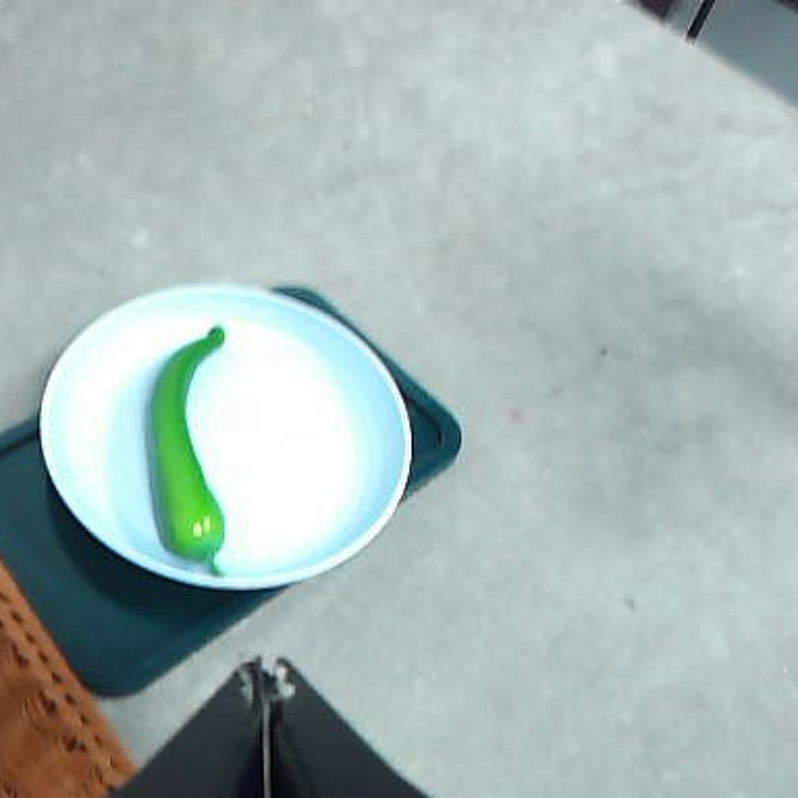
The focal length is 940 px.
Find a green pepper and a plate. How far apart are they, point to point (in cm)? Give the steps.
Green pepper: pixel (190, 514), depth ≈ 47.7 cm
Plate: pixel (296, 410), depth ≈ 55.8 cm
Difference across the image ≈ 8.3 cm
Depth difference = 55.8 − 47.7 = 8.1 cm
Distance = √(difference across the image² + depth difference²) = √(8.3² + 8.1²) = 11.6 cm
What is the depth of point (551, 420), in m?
0.585
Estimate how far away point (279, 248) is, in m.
0.643
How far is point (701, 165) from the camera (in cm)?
75.2
